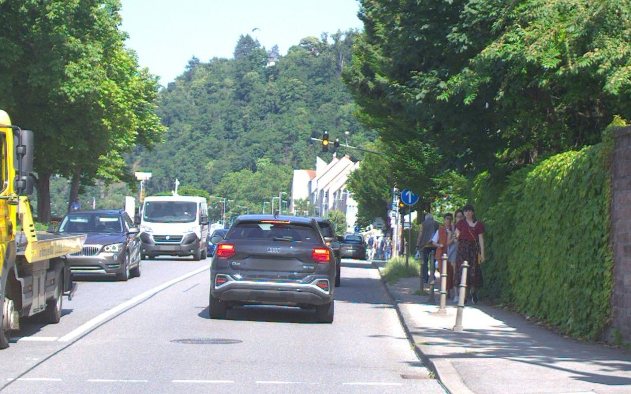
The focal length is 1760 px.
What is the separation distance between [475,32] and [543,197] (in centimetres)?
336

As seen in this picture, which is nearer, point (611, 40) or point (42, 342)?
point (42, 342)

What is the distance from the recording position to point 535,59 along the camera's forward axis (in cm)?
2662

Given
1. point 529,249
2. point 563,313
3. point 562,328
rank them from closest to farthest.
point 562,328
point 563,313
point 529,249

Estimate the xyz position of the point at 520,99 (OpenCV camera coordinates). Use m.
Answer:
(3.17, -1.50, 27.29)

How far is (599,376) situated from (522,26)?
13.6 meters

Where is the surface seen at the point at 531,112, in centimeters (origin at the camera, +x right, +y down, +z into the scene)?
(361, -140, 2950)

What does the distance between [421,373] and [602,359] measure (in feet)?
6.48

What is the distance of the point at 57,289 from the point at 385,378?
6276mm

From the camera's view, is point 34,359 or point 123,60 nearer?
point 34,359

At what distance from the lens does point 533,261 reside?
2830 cm

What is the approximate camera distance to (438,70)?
3408 centimetres

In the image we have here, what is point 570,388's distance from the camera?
48.5ft

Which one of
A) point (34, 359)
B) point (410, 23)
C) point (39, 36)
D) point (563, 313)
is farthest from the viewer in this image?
point (39, 36)

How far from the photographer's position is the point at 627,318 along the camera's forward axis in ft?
66.9

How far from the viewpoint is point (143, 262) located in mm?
37646

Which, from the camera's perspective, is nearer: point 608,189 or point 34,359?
point 34,359

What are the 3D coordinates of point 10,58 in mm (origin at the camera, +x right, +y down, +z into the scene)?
(-11369, -5125, 65623)

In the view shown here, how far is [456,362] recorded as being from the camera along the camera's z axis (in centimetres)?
1728

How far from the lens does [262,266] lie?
24064 mm

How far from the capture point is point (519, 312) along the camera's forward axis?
2720 centimetres

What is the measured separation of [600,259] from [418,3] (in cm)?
928

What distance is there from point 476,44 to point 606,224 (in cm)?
857
